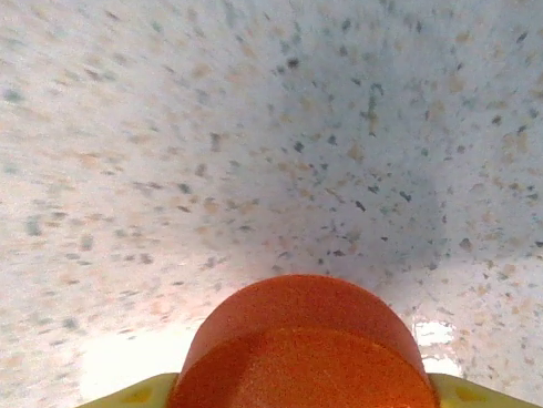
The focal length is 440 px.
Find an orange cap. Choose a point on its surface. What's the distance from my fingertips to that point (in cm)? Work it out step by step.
Where the fingertips would meet: pixel (305, 399), depth ≈ 9.3 cm
Orange cap: pixel (303, 397), depth ≈ 7.6 cm
Ahead = object depth - fingertip depth = 7.6 - 9.3 = -1.7 cm
Right of the fingertips ≈ -0.1 cm
Down from the fingertips ≈ -0.7 cm
Straight-line distance = √(ahead² + right² + down²) = √((-1.7)² + (-0.1)² + (-0.7)²) = 1.8 cm
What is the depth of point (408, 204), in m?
0.114
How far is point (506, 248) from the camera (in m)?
0.116
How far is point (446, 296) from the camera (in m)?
0.121
